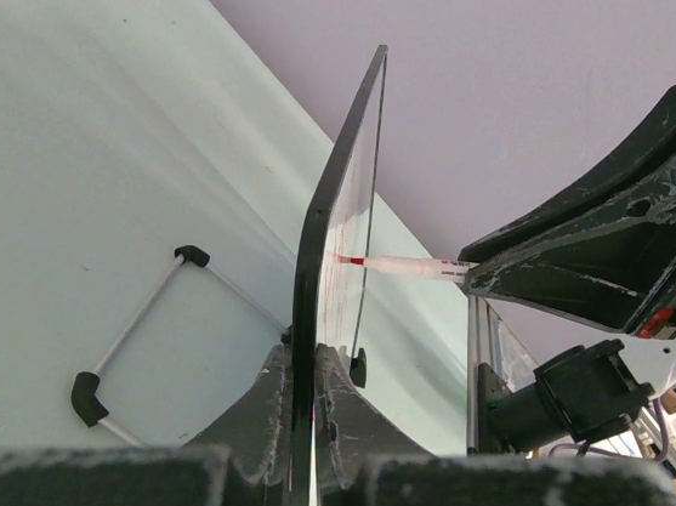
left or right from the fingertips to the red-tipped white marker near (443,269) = right
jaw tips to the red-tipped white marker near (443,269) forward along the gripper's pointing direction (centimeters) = 9.2
